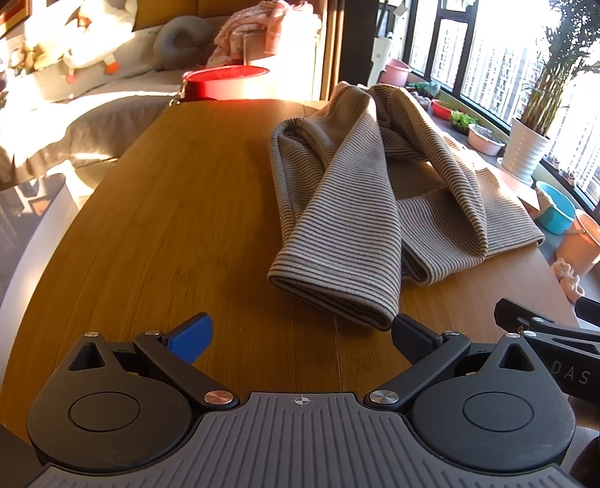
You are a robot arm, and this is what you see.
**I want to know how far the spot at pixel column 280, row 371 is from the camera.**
Approximately 158 mm.

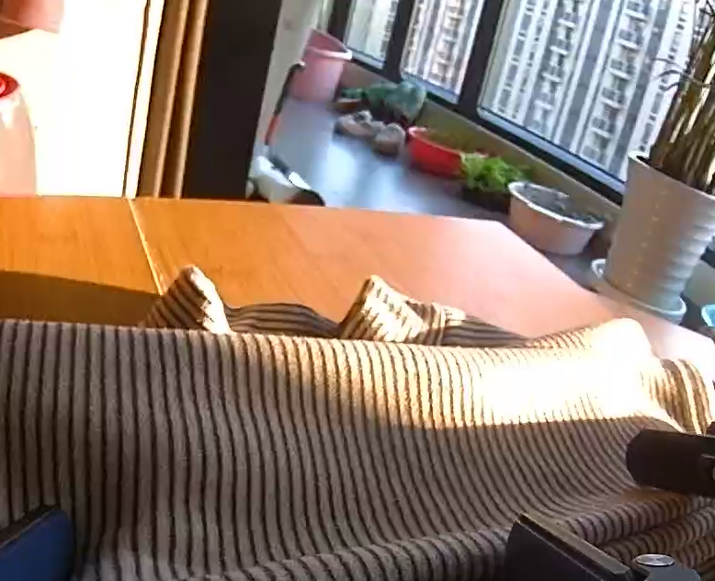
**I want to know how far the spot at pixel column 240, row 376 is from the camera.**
Approximately 161 mm.

